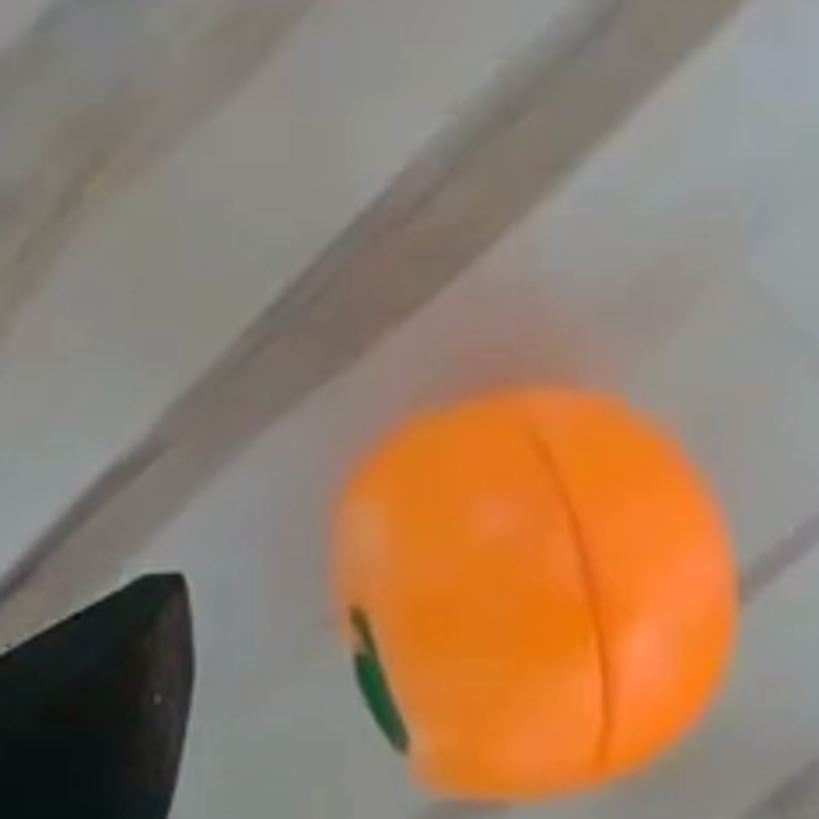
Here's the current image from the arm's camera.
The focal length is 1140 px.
To pick up the orange at [533, 638], how wide is it across? Report lengths in inches.
Answer: 1.9
Distance of the orange at [533, 638] from the lens? Report lengths in inches.
Answer: 5.0
